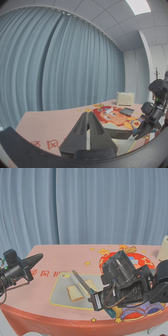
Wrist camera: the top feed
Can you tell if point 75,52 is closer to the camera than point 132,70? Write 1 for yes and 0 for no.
1
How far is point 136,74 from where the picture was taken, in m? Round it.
2.0 m
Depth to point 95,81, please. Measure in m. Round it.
1.4 m
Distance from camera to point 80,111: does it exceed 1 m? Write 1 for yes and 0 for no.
0
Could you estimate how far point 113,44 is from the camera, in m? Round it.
1.9 m
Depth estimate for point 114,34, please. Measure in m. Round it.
1.5 m
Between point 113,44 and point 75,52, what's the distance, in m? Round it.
2.0 m
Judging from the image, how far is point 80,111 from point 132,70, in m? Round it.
3.0 m
